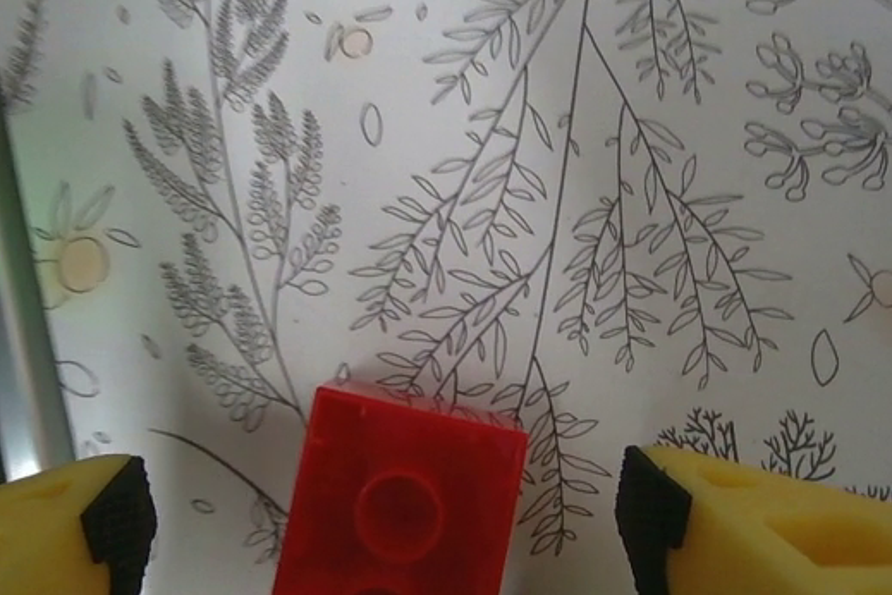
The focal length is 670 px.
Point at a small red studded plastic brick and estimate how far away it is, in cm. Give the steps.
Position in the image: (397, 527)
Edges: (291, 510), (507, 553)
Size in pixels = sqrt((507 - 291)**2 + (553 - 510)**2) = 220 px
Actual size ~ 3.2 cm
Distance from the camera = focal length * actual size / size in pixels = 670 * 3.2 / 220 = 9.7 cm
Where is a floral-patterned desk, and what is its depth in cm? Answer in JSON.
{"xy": [509, 159], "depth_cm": 12.4}
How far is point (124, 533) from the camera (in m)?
0.09
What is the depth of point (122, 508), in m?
0.08
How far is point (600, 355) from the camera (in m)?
0.12
